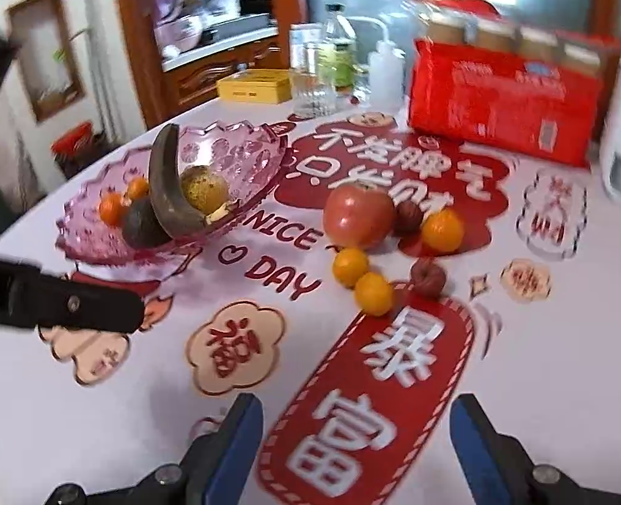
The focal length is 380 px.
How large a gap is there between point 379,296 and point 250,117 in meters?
0.52

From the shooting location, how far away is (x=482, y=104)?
0.47 meters

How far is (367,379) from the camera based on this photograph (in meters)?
0.25

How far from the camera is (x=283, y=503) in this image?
19.3 cm

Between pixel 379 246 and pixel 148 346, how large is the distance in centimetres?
23.4

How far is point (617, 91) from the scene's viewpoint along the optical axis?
0.37 m

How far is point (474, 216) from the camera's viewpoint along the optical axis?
0.39m

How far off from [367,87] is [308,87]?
130mm

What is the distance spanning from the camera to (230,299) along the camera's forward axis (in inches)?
12.98

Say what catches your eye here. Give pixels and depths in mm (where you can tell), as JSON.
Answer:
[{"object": "pink glass fruit bowl", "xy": [257, 150]}, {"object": "large red apple", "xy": [357, 214], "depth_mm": 330}, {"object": "yellowish fruit", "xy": [202, 187], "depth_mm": 376}, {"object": "blackened banana", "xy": [165, 187], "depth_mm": 348}]

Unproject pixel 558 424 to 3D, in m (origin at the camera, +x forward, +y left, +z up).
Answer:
(0.201, -0.174, -0.118)

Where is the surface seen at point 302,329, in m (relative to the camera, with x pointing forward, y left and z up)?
(0.296, 0.007, -0.061)

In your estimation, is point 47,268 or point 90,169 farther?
point 90,169

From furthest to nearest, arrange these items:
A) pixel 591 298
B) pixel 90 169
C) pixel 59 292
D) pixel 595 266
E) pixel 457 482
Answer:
pixel 90 169 → pixel 595 266 → pixel 591 298 → pixel 457 482 → pixel 59 292

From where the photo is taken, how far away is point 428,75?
0.49 meters

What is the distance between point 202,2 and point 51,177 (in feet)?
3.61

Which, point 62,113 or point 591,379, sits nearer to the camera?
point 591,379

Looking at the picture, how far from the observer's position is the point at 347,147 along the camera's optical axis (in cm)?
53.3
